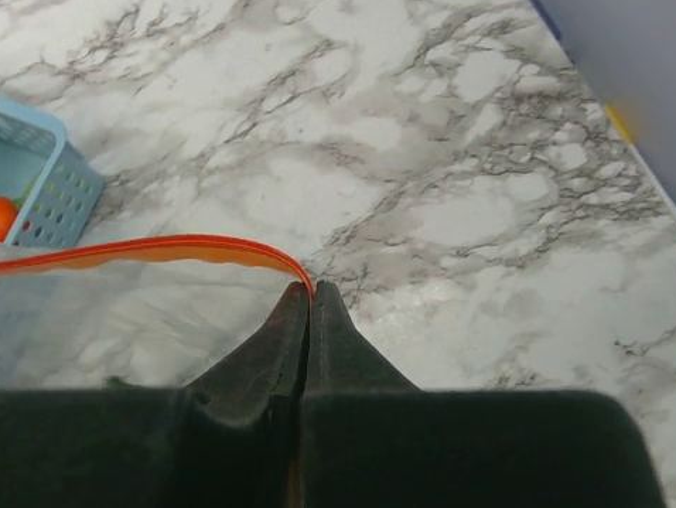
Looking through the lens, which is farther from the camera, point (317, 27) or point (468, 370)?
point (317, 27)

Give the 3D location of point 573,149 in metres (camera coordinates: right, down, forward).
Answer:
(0.187, -0.083, 0.434)

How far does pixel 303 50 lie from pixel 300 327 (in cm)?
40.4

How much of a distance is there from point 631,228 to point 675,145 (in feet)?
0.24

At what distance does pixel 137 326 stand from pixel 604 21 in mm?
511

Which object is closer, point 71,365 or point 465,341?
point 465,341

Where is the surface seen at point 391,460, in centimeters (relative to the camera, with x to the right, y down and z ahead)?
(0.3, 1.2, 3.2)

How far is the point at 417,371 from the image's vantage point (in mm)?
402

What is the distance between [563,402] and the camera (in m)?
0.03

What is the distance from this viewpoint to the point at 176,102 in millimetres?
462

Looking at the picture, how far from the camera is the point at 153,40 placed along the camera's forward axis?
1.565 ft

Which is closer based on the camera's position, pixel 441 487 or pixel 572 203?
pixel 441 487

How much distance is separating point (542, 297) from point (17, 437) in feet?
1.36

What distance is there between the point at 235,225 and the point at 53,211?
0.425ft

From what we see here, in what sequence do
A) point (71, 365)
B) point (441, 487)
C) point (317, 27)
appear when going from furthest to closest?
point (71, 365), point (317, 27), point (441, 487)

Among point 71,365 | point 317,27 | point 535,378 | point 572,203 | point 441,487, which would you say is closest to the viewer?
point 441,487

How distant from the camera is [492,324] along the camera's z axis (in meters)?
0.41

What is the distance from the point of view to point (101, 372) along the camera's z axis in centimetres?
56.6

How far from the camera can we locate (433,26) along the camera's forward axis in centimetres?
46.6

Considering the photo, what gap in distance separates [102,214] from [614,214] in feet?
1.31

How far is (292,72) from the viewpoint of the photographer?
1.517 ft

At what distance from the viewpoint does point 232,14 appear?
479mm

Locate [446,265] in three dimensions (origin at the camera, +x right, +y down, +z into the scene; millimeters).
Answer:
(81, 8, 419)
